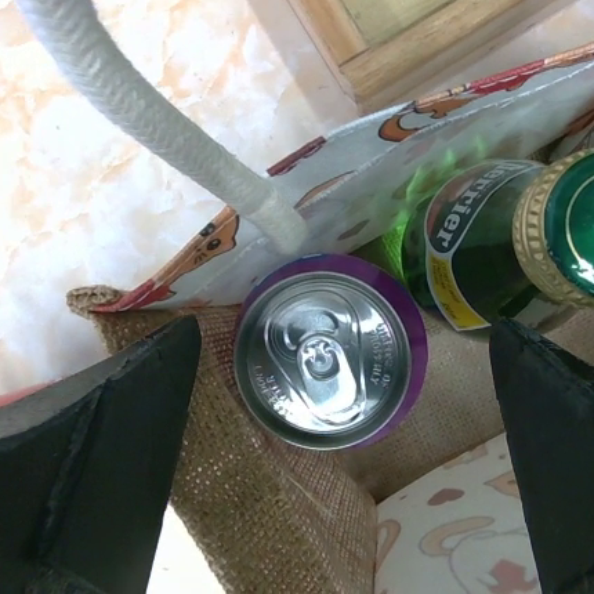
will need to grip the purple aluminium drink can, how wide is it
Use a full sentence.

The purple aluminium drink can is roughly 58 millimetres across.

